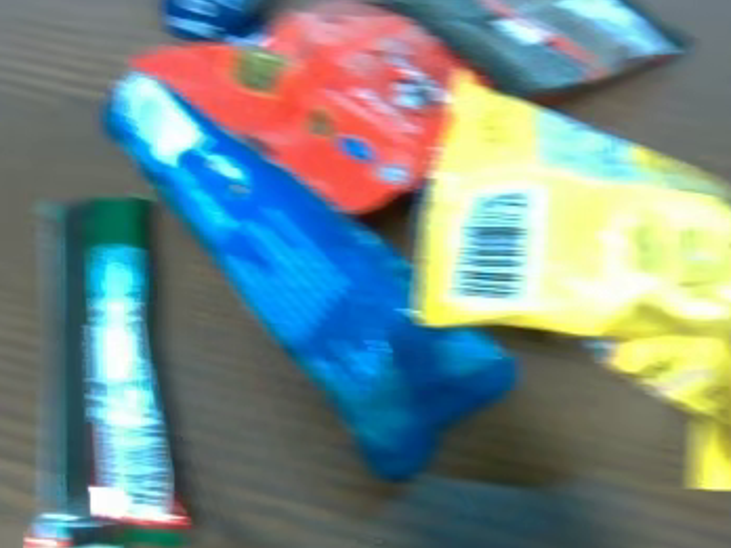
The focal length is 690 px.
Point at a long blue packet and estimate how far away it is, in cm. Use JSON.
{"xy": [406, 376], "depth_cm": 19.5}
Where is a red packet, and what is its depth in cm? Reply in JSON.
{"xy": [328, 93], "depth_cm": 23.3}
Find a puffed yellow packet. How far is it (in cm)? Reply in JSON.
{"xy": [593, 242], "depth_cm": 19.3}
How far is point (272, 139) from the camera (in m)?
0.226
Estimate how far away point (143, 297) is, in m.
0.230
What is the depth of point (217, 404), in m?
0.221
